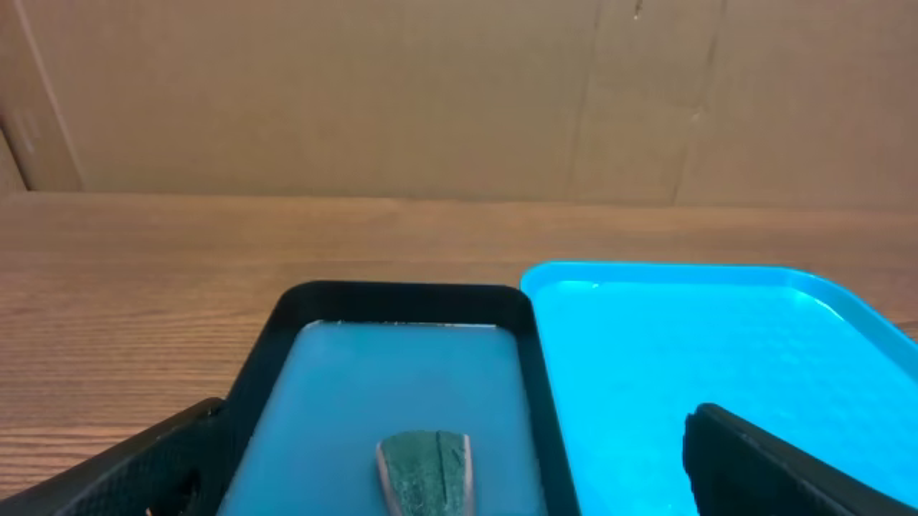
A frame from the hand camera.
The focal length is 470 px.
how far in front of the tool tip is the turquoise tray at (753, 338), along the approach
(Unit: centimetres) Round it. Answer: 24 centimetres.
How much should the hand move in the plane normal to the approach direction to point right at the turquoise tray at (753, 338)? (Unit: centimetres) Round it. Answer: Right: 24 centimetres / down: 16 centimetres.
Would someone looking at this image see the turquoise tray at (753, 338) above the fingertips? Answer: Yes.
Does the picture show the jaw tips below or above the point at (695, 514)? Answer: Above.
